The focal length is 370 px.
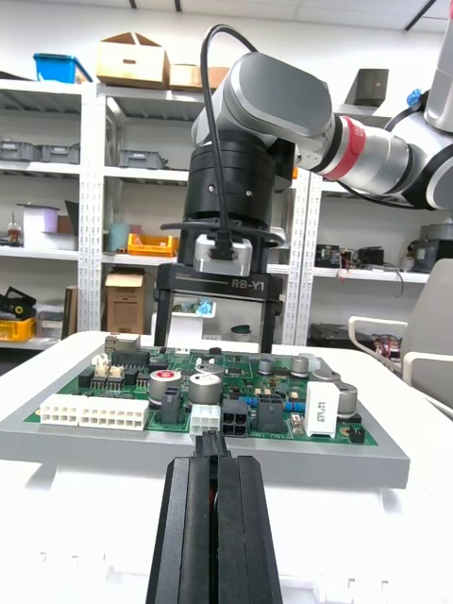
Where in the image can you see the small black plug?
(210, 442)

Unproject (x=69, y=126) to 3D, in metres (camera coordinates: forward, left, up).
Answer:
(2.767, 1.160, 1.312)

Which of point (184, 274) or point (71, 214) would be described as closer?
point (184, 274)

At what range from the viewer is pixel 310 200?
8.002 feet

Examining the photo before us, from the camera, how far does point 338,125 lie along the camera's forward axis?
0.393 meters

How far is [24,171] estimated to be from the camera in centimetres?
241.2

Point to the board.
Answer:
(123, 387)

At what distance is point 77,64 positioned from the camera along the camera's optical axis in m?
2.339

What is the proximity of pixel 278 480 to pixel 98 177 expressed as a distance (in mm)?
2510

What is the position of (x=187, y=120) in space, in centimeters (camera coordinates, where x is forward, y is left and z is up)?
(279.6, 27.3, 137.1)

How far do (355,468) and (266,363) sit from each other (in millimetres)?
124

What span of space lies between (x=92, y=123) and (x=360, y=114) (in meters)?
1.750

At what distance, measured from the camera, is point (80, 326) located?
8.124 feet

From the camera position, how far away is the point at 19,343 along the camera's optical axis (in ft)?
8.254

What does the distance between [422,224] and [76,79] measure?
273.1cm

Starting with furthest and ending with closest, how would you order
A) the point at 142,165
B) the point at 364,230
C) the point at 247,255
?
1. the point at 364,230
2. the point at 142,165
3. the point at 247,255

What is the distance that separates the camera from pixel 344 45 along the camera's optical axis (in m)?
2.777

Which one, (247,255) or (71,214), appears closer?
(247,255)

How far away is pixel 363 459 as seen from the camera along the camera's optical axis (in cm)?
17.3
